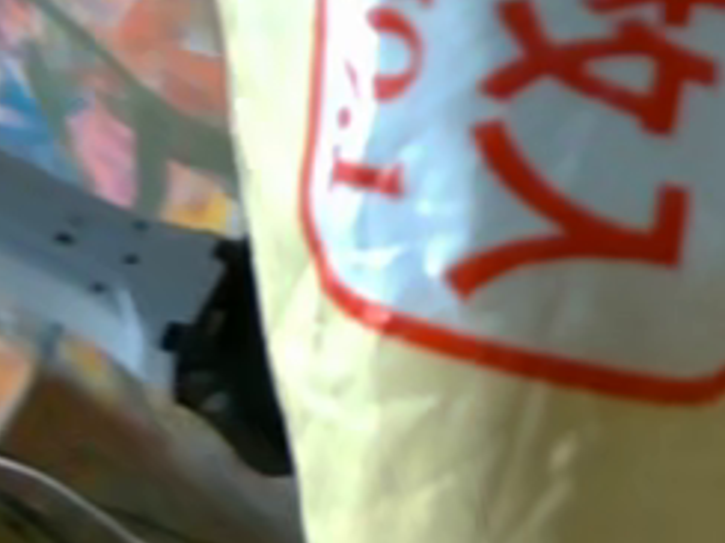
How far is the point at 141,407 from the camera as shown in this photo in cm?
173.5

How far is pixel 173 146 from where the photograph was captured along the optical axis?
4.223ft

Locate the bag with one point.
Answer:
(563, 117)

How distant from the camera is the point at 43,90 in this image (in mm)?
1280

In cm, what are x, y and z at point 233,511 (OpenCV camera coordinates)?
(-21.7, 41.5, 174.5)

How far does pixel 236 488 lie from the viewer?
1.75 m

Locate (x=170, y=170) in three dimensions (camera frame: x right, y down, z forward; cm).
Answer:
(-25.2, -13.8, 132.2)

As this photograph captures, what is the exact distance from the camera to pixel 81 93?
1.26 metres

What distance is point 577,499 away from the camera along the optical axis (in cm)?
5.7

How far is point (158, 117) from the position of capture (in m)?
1.25

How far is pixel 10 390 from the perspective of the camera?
1769 mm
